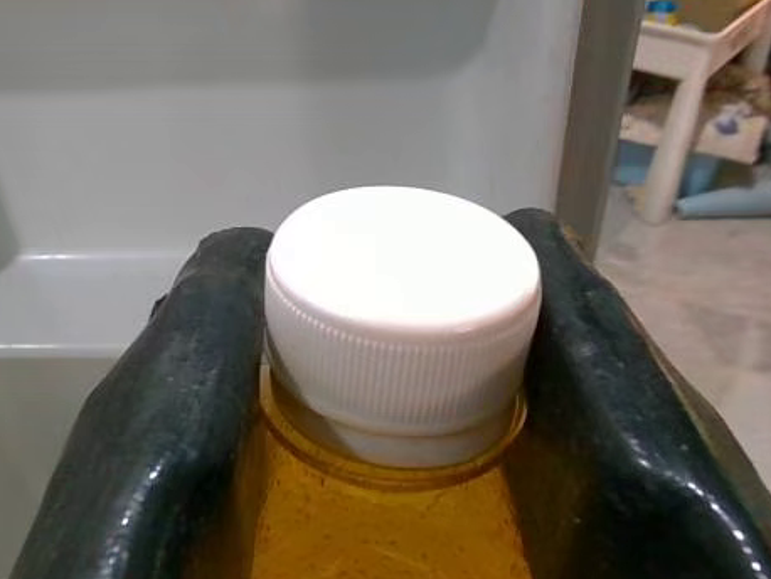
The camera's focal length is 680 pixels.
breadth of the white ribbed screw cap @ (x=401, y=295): 27 mm
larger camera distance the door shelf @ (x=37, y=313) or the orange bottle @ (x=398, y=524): The door shelf
